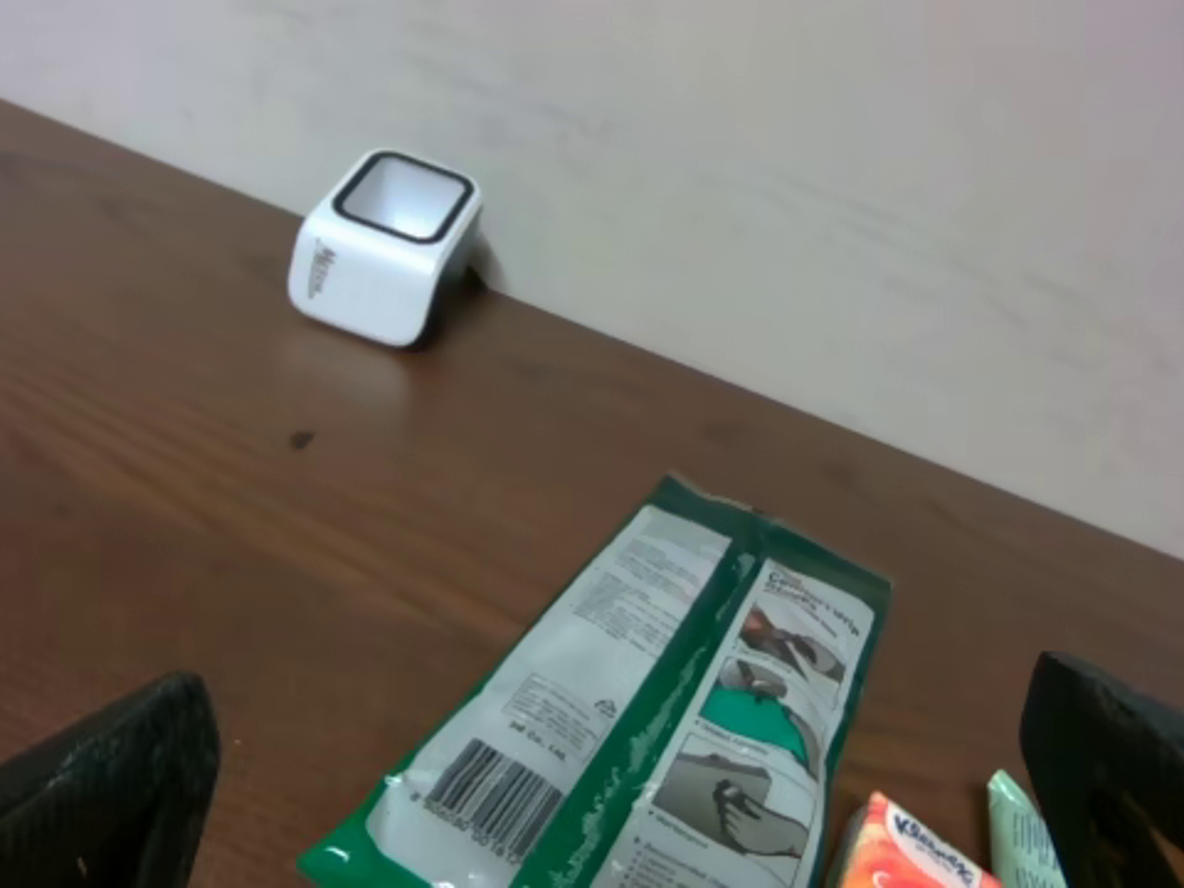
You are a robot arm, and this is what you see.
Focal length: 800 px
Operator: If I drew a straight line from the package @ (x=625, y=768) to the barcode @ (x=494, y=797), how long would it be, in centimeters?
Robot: 4.8 centimeters
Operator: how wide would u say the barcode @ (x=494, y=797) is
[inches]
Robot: 1.4 inches
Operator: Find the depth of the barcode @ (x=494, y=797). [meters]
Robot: 0.253 meters
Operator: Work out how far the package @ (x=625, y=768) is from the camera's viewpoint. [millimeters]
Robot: 277 millimeters
